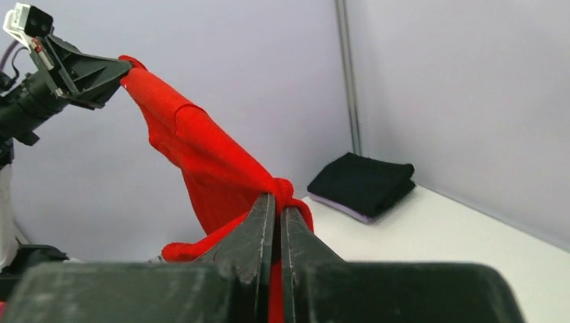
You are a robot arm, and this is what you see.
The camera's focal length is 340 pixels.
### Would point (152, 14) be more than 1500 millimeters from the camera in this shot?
Nope

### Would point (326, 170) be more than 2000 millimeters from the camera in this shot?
Nope

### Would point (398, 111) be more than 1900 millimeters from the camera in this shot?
Nope

